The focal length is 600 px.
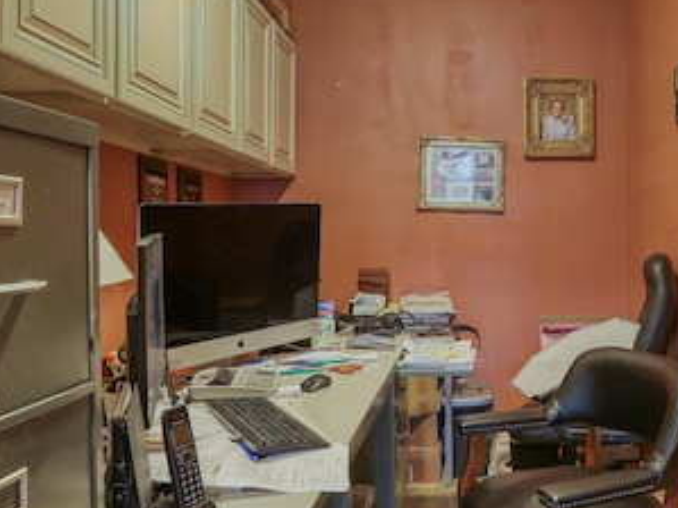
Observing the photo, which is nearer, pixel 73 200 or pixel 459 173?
pixel 73 200

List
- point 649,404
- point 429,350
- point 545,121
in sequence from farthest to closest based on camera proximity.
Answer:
point 545,121
point 429,350
point 649,404

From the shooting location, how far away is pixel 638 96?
2.73 metres

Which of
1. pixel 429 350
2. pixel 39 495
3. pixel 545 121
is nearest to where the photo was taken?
pixel 39 495

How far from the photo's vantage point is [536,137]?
9.91 ft

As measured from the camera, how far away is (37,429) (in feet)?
3.00

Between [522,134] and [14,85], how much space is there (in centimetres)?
227

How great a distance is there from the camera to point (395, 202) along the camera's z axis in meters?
3.23

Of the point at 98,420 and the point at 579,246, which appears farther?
the point at 579,246

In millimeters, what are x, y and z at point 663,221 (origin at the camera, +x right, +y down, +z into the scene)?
(1463, -149, 2427)

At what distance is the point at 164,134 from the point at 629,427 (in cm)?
177

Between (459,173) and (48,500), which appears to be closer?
(48,500)

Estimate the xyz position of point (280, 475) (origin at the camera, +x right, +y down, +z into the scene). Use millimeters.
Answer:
(-97, 438, 1268)

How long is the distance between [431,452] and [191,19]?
2076 mm

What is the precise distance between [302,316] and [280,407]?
59 centimetres

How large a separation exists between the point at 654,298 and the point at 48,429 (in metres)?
2.13

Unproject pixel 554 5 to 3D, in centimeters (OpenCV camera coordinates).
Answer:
(115, -133, 297)

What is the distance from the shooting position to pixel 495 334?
10.2ft

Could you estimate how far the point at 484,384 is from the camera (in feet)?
9.73

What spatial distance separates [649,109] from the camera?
8.47 ft

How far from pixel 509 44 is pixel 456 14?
32cm

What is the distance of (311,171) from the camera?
332cm

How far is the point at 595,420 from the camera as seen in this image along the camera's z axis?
178 centimetres
